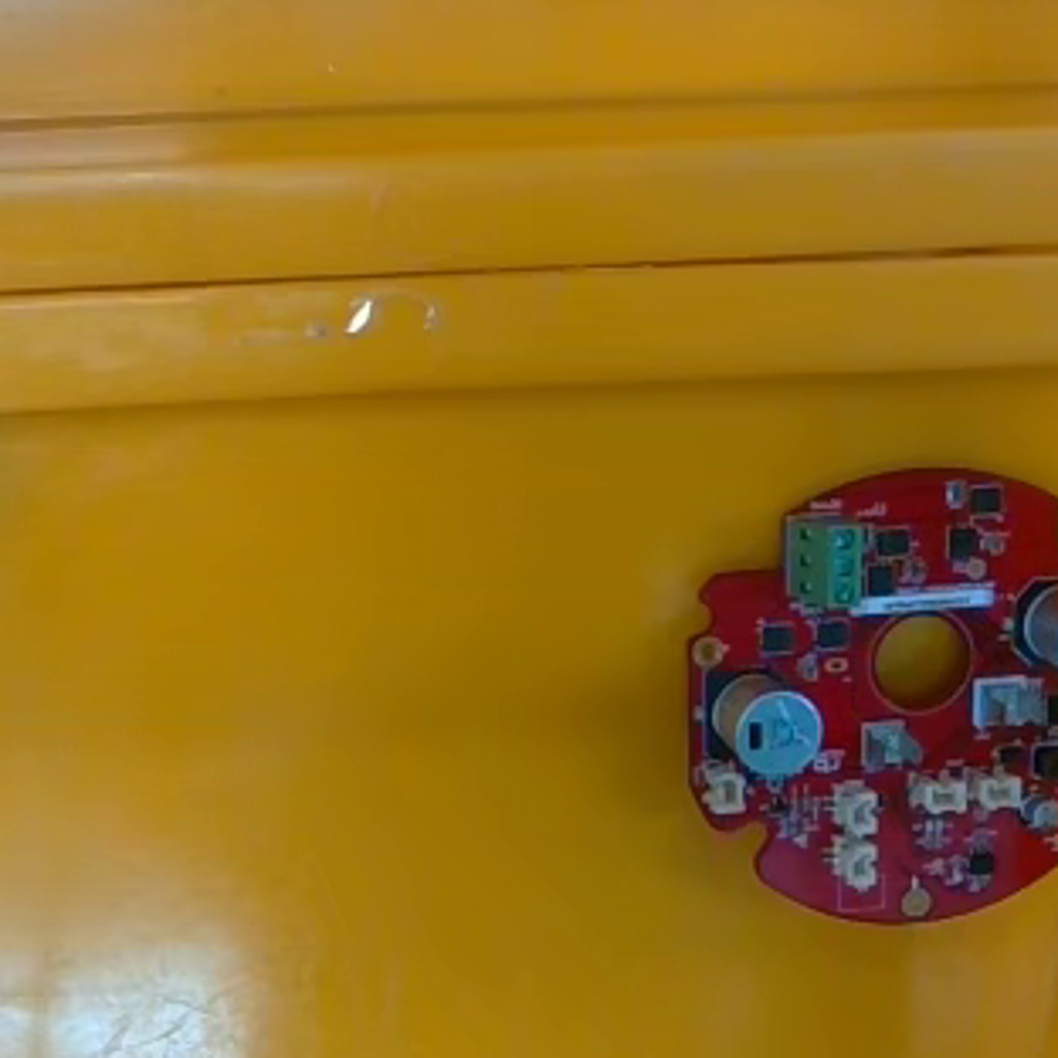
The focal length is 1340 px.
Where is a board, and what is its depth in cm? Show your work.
Position in the image: (917, 693)
Edge pixels: (920, 469), (920, 920)
Size in pixels = 920 − 469 = 451 px
Actual size ≈ 9.0 cm
Depth = focal length × actual size ÷ size in pixels = 1340 × 9.0 ÷ 451 = 26.7 cm
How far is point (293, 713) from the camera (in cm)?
26.2
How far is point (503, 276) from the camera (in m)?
0.172
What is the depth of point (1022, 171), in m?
0.170
